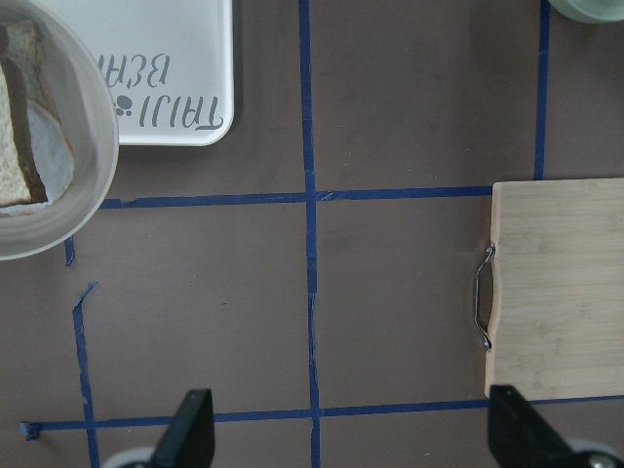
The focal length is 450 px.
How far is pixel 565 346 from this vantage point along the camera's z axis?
18.97 inches

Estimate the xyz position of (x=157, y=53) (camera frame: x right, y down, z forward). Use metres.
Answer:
(-0.148, -0.172, 0.429)

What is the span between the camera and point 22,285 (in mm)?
457

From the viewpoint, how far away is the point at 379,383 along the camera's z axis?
0.496 m

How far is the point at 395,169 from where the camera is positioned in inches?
18.09

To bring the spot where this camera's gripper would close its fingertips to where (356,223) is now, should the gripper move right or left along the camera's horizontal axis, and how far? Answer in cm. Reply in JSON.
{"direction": "right", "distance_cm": 3.2}

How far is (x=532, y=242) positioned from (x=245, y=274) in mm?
296

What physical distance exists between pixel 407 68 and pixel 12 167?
13.58 inches

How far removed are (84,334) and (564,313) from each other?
19.71 inches

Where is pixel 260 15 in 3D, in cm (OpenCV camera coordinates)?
(-5.1, -20.8, 43.0)

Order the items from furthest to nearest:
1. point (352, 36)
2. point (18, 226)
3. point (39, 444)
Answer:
point (39, 444) → point (352, 36) → point (18, 226)

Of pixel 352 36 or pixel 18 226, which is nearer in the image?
pixel 18 226

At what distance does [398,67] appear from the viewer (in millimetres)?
444

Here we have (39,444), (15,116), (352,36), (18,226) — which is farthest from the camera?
(39,444)

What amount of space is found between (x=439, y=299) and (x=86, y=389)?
0.387 m

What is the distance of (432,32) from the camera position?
440 mm

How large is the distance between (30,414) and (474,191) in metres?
0.525

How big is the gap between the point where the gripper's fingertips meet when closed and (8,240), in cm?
26.1

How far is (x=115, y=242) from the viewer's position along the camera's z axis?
45.5cm

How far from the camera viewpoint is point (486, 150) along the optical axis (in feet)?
1.510

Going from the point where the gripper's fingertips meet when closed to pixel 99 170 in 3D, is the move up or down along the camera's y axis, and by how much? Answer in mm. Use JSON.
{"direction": "up", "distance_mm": 100}

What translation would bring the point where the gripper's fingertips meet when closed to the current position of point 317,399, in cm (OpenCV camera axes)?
(-0.8, 12.3, 33.5)

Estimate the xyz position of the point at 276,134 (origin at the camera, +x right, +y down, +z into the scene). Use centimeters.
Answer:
(-3.7, -9.9, 44.9)

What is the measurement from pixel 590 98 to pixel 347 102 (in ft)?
0.810

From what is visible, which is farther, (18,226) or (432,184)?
(432,184)

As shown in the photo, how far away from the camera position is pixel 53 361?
47.2 centimetres

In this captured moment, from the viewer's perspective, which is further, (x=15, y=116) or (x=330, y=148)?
(x=330, y=148)
